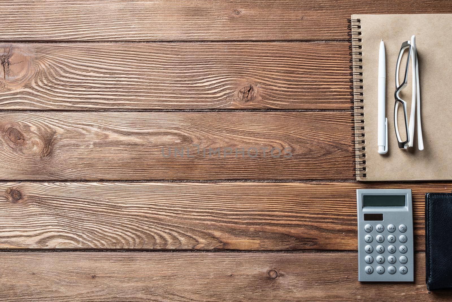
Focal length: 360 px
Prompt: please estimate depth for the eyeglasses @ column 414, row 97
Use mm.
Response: 444 millimetres.

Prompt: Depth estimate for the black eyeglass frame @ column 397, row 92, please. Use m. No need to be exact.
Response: 0.44 metres.

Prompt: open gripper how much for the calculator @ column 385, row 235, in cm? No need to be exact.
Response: 7 centimetres.

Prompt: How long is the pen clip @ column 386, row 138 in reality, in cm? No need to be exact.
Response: 5 centimetres.

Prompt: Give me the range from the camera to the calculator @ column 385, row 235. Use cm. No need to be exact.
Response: 44 centimetres.

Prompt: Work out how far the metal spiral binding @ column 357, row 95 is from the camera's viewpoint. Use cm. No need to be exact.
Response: 45 centimetres.

